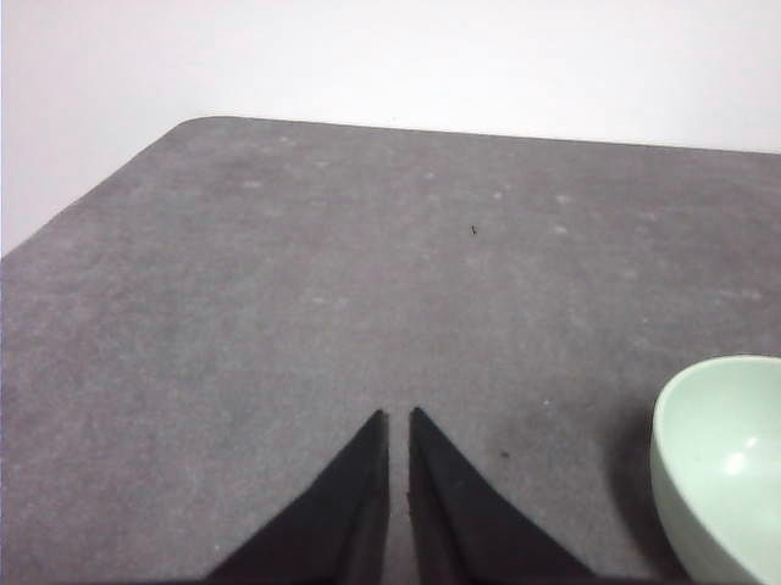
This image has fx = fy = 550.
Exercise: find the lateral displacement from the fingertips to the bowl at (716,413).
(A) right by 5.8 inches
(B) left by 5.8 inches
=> A
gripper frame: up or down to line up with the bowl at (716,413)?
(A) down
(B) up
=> A
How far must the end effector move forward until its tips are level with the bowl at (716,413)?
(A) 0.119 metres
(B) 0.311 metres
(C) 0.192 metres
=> A
